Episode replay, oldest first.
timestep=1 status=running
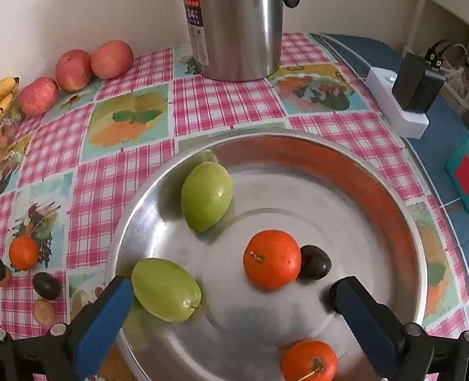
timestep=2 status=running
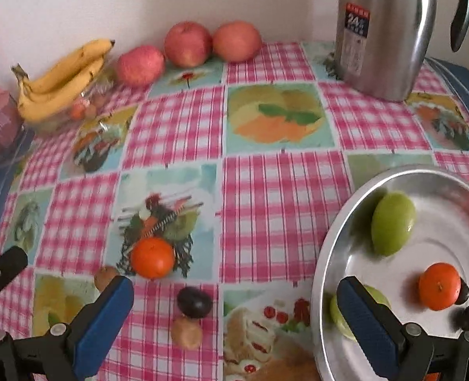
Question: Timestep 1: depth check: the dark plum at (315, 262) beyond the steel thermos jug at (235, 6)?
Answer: No

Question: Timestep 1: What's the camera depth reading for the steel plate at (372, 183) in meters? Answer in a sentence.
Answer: The distance between the camera and the steel plate at (372, 183) comes out to 0.175 metres.

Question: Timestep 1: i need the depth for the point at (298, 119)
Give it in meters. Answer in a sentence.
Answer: The point at (298, 119) has a depth from the camera of 0.251 metres.

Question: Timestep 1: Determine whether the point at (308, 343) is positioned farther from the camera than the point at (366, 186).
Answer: No

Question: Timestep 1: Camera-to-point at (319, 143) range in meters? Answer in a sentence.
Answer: Along the camera's viewing axis, the point at (319, 143) is 0.193 metres out.

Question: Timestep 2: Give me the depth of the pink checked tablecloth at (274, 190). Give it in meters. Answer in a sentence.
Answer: The distance between the camera and the pink checked tablecloth at (274, 190) comes out to 0.219 metres.

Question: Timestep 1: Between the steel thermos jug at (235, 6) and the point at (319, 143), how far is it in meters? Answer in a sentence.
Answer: Between the point at (319, 143) and the steel thermos jug at (235, 6), the distance is 0.182 metres.

